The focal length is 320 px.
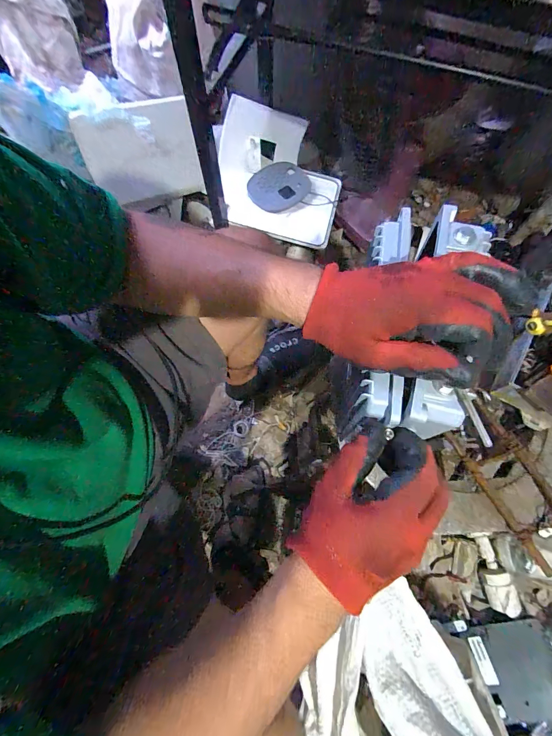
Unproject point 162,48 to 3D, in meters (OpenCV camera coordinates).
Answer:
(-0.279, -0.786, 0.786)

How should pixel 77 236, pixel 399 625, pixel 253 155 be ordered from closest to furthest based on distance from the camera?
pixel 77 236 → pixel 399 625 → pixel 253 155

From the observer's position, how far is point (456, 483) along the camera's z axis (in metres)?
0.486

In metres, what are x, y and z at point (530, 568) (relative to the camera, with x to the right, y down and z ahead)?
(0.545, 0.429, 0.685)

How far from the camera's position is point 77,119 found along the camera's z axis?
73.3 centimetres

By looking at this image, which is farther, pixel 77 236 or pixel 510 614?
pixel 510 614

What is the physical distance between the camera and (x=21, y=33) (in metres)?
0.876

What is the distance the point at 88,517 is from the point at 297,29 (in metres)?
0.678

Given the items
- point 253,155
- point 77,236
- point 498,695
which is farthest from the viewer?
point 253,155

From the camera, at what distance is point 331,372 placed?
76.0 cm

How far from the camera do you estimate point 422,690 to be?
14.58 inches

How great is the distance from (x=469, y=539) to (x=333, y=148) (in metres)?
1.119

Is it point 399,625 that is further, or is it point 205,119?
point 205,119

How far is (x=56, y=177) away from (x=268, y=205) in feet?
2.436

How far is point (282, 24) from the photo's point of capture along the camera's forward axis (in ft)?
1.505

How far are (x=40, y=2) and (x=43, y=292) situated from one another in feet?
3.662

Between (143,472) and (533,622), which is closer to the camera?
(143,472)

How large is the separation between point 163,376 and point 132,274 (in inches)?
6.09

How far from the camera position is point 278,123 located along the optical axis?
2.915 feet

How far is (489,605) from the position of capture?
71.5cm

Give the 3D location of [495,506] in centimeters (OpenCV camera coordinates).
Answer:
(32.2, 20.3, 46.9)

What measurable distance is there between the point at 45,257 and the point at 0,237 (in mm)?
33

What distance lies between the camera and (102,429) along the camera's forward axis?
0.324 m
